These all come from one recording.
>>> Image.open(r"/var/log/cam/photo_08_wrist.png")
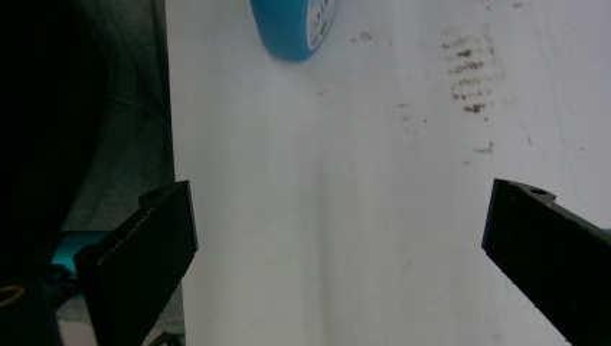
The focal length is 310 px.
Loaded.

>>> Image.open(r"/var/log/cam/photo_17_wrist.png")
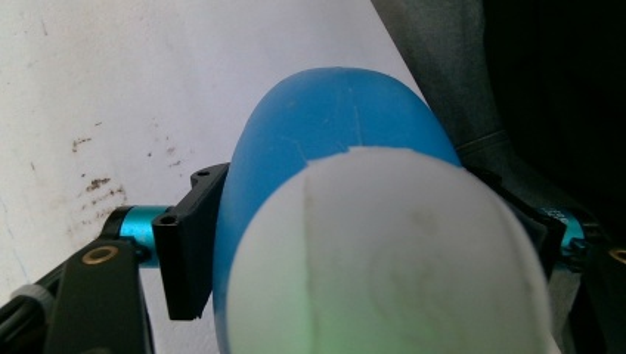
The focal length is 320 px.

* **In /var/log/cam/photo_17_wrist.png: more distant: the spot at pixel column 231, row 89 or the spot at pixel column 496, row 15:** the spot at pixel column 496, row 15
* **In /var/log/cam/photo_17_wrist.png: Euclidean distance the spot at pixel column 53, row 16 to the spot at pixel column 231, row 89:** 5.8 inches
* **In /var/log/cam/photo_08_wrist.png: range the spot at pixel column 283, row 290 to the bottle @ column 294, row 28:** 7.2 inches
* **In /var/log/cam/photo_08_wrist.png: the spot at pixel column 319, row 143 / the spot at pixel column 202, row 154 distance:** 3.6 inches
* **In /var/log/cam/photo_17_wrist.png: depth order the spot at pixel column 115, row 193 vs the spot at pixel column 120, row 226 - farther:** the spot at pixel column 115, row 193
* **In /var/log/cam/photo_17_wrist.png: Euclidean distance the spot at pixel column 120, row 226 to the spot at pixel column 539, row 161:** 12.8 inches
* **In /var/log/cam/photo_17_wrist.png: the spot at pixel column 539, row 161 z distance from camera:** 11.2 inches
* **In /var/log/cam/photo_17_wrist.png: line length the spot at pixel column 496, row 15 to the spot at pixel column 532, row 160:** 5.4 inches
